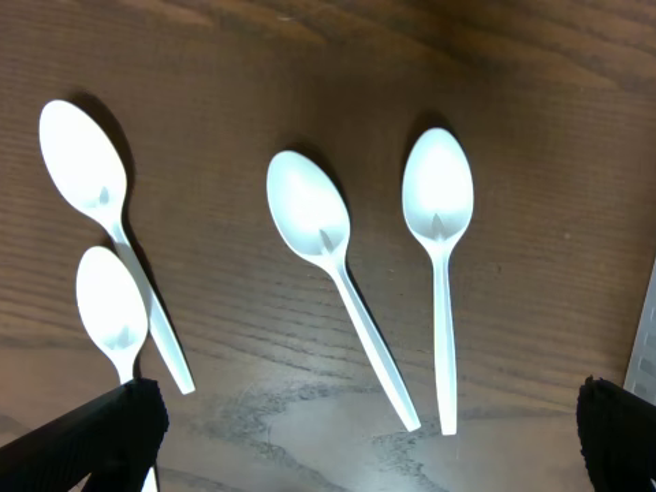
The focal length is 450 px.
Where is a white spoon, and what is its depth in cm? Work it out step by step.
Position in the image: (108, 294)
Edge pixels: (85, 255), (136, 356)
Apparent span = √((136 − 85)² + (356 − 255)²) = 113 px
Physical span ≈ 6.1 cm
Depth = focal length × physical span ÷ apparent span = 450 × 6.1 ÷ 113 = 24.3 cm
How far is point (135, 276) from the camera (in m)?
0.24
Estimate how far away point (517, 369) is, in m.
0.25
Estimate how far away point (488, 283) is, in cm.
24.6
